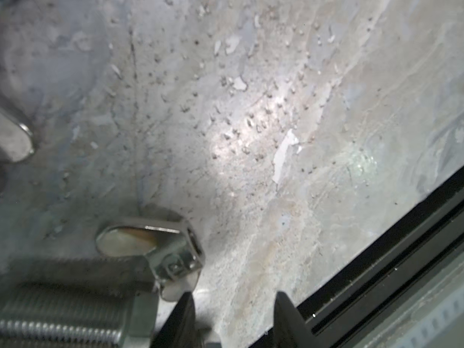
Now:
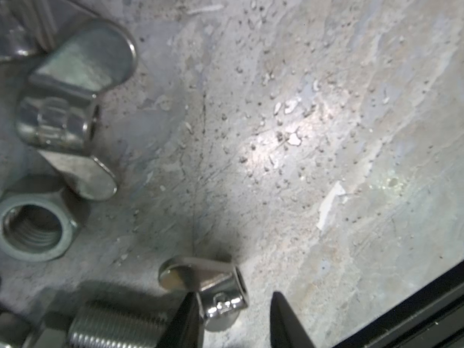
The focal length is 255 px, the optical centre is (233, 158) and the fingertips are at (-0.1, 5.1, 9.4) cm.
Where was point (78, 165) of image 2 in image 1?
out of view
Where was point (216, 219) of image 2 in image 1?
[162, 179]
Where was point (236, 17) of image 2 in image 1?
out of view
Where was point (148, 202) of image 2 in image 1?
[79, 162]
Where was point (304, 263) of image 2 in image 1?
[263, 220]
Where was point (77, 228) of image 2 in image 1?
out of view
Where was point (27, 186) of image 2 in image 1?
out of view
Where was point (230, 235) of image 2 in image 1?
[180, 196]
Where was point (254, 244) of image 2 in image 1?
[208, 204]
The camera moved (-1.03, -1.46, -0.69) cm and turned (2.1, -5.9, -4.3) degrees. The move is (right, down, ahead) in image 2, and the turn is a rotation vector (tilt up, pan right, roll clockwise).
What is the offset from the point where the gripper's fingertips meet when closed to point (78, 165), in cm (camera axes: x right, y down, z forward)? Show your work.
Match in image 1: out of view, so can't triangulate
Depth by eye ≈ 8.0 cm
Right of the camera = (x − centre x) × depth ÷ focal length = (78 − 233) × 8.0 ÷ 255 = -4.9 cm
Down from the camera = (y − centre y) × depth ÷ focal length = (165 − 158) × 8.0 ÷ 255 = 0.2 cm
From the fingertips = (right, down, depth) − fingertips = (-4.9, 0.2, 8.0) − (-0.1, 5.1, 9.4) = (-4.8, -4.9, -1.4) cm
Between the fingers? no
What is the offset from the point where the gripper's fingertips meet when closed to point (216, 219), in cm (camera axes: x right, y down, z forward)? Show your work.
Match in image 1: (162, 179)
Lens distortion: small
Corrected for the turn = (162, 179) rotated by (-2.1, 5.9, 4.3) degrees = (188, 184)
Shift in y = 184 − 219 = -35 px
Pixels from centre = 184 − 158 = 26 px
Depth = (focal length × move down − pixels from centre × move ahead) ÷ shift = (255 × (-1.46) − 26 × (-0.69)) ÷ (-35) = (-372.3 − (-17.94)) ÷ (-35) = -354.36 ÷ (-35) = 10.1 cm
Right of the camera = (x − centre x) × depth ÷ focal length = (216 − 233) × 10.1 ÷ 255 = -0.7 cm
Down from the camera = (y − centre y) × depth ÷ focal length = (219 − 158) × 10.1 ÷ 255 = 2.4 cm
From the fingertips = (right, down, depth) − fingertips = (-0.7, 2.4, 10.1) − (-0.1, 5.1, 9.4) = (-0.6, -2.7, 0.7) cm
Between the fingers? no
